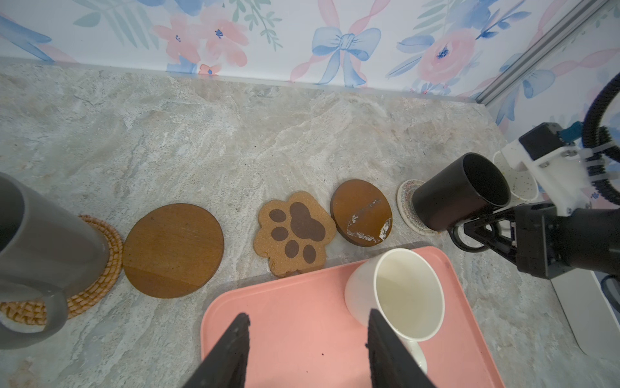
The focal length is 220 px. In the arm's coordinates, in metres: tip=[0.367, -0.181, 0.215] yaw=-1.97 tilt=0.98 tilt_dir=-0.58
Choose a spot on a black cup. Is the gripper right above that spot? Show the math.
Black cup: pixel (468, 190)
Going straight down, the gripper lands at: (264, 320)
Offset right in the picture ≈ 0.247 m
Offset up in the picture ≈ 0.142 m
Picture right, in the arm's axes = (cos(yaw), sin(yaw)) = (cos(-1.97), sin(-1.97)) = (-0.389, -0.921)
Picture up, in the arm's axes = (-sin(yaw), cos(yaw)) = (0.921, -0.389)
Move = offset right × picture right + offset up × picture up = 0.247 × (-0.389, -0.921) + 0.142 × (0.921, -0.389) = (0.035, -0.283) m
Target = tip + move = (0.367, -0.181) + (0.035, -0.283) = (0.402, -0.464) m
Distance to move = √(0.035² + (-0.283)²) = 0.285 m
Lined up (within 0.02 m)? 0.285 ≥ 0.02, so no
